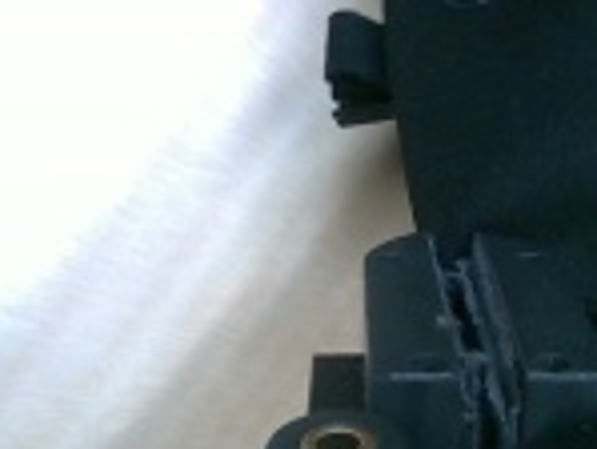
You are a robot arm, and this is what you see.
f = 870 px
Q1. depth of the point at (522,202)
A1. 0.111 m

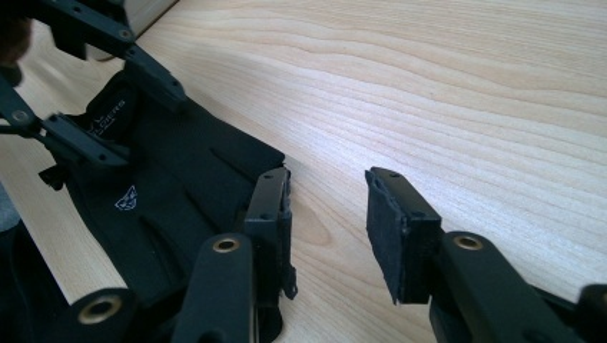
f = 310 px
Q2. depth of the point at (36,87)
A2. 0.346 m

